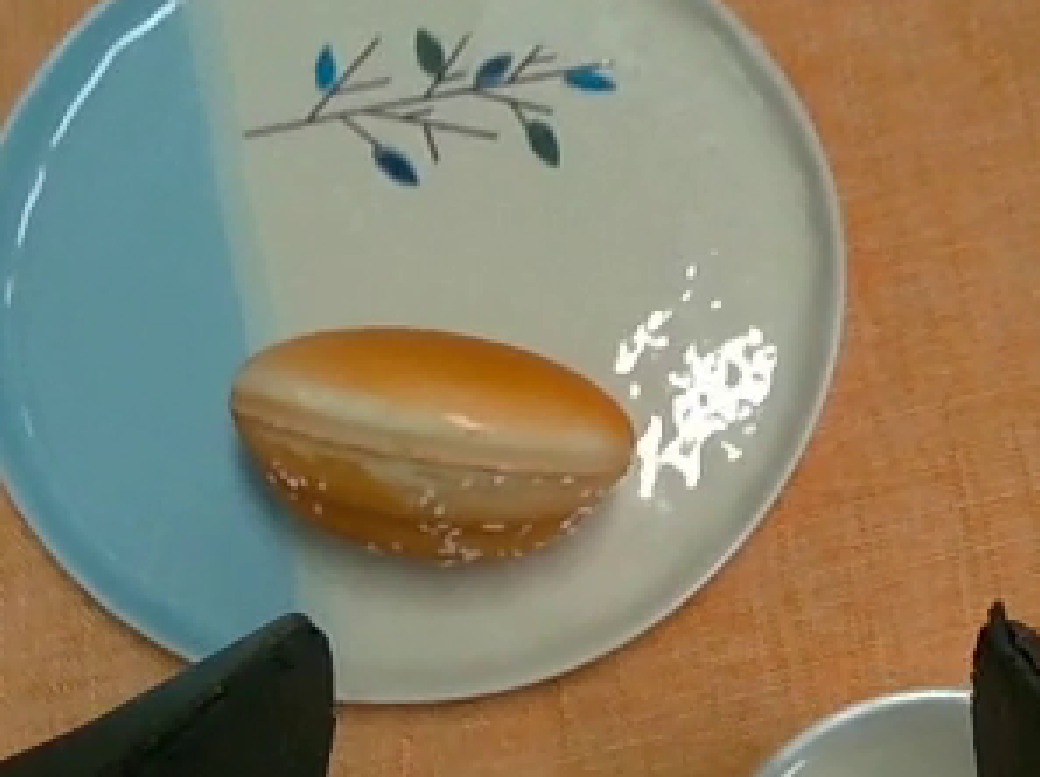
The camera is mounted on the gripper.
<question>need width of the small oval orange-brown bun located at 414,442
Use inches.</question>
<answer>1.9 in</answer>
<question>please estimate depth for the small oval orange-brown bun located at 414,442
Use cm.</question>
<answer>27.5 cm</answer>
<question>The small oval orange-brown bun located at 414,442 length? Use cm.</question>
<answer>8.0 cm</answer>
